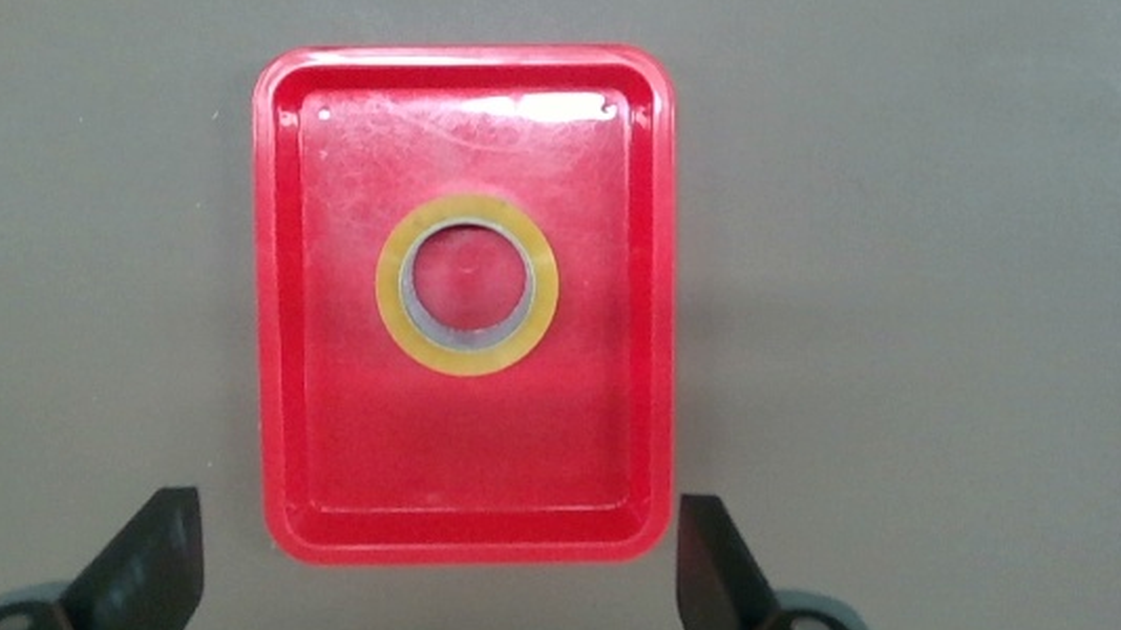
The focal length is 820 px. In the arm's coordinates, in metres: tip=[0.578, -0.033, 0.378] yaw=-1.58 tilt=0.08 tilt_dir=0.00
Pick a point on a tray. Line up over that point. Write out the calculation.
Tray: at (330, 444)
Going straight down, the gripper lands at: (480, 288)
Gap right in the image ≈ -0.103 m
Gap up in the image ≈ -0.106 m
Image right, in the arm's axes = (cos(yaw), sin(yaw)) = (cos(-1.58), sin(-1.58)) = (-0.009, -1.000)
Image up, in the arm's axes = (-sin(yaw), cos(yaw)) = (1.000, -0.009)
Move = gap right × image right + gap up × image up = -0.103 × (-0.009, -1.000) + (-0.106) × (1.000, -0.009) = (-0.105, 0.104) m
Target = tip + move = (0.578, -0.033) + (-0.105, 0.104) = (0.473, 0.071) m
Distance to move = √((-0.105)² + 0.104²) = 0.148 m
Lined up to begin with (within 0.02 m)? 0.148 ≥ 0.02, so no
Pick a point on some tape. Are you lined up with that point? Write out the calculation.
Tape: at (467, 284)
Going straight down, the gripper lands at: (480, 288)
Gap right in the image ≈ -0.008 m
Gap up in the image ≈ 0.002 m
Image right, in the arm's axes = (cos(yaw), sin(yaw)) = (cos(-1.58), sin(-1.58)) = (-0.009, -1.000)
Image up, in the arm's axes = (-sin(yaw), cos(yaw)) = (1.000, -0.009)
Move = gap right × image right + gap up × image up = -0.008 × (-0.009, -1.000) + 0.002 × (1.000, -0.009) = (0.002, 0.008) m
Target = tip + move = (0.578, -0.033) + (0.002, 0.008) = (0.580, -0.025) m
Distance to move = √(0.002² + 0.008²) = 0.008 m
Lined up (within 0.02 m)? 0.008 < 0.02, so yes
